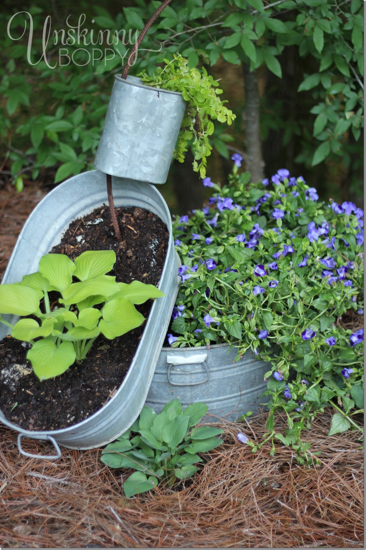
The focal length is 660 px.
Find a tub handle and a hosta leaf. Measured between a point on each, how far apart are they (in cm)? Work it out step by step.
Tub handle: at (40, 455), depth: about 155.7 cm
Hosta leaf: at (89, 289), depth: about 164.2 cm
Gap across the image: about 40.4 cm
Depth gap = 164.2 - 155.7 = 8.5 cm
Straight-line distance = sqrt(gap across the image^2 + depth gap^2) = sqrt(40.4^2 + 8.5^2) = 41.3 cm
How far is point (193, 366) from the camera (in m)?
1.777
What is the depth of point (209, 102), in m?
1.747
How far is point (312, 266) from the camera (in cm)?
193.8
